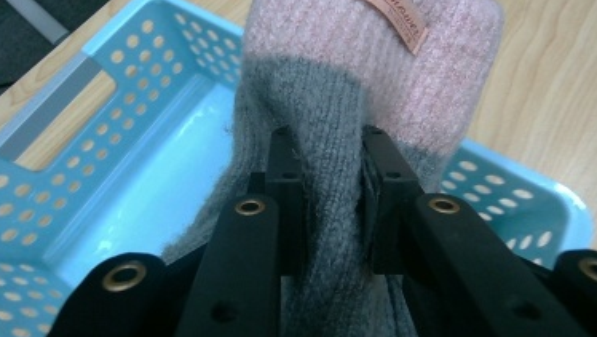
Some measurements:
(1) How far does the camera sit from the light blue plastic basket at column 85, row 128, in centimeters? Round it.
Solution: 24 cm
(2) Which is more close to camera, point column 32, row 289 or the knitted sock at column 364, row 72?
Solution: the knitted sock at column 364, row 72
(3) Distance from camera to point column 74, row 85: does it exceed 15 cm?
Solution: yes
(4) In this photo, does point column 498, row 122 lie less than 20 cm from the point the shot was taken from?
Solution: no
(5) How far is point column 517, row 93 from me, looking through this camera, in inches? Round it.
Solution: 11 in
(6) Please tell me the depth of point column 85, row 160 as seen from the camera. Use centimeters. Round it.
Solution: 25 cm
